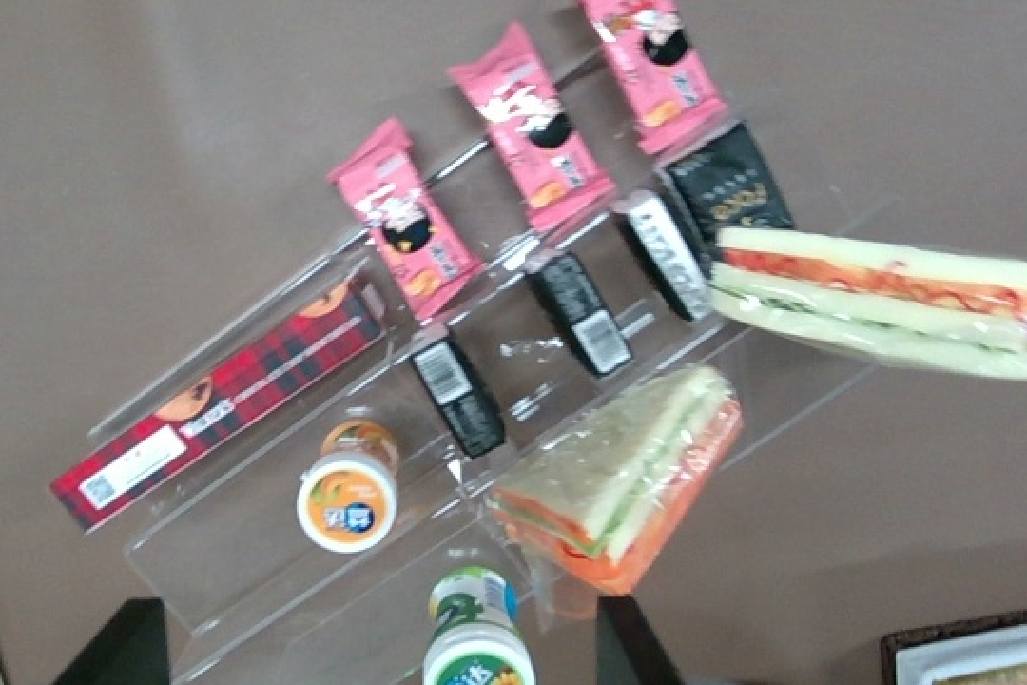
What depth does the camera see the orange-lidded jar at (347, 503) at (inches)? Just the number. Answer: 16.0
I'm about to grab the darker tan-green sandwich wedge. How wide is it (inches)? Just the number. Answer: 2.9
Checking: how far is the green-lidded jar at (480, 674) from the darker tan-green sandwich wedge at (624, 474) (inches)? Just the number. Answer: 4.9
The darker tan-green sandwich wedge — depth (inches)? Just the number. Answer: 13.3
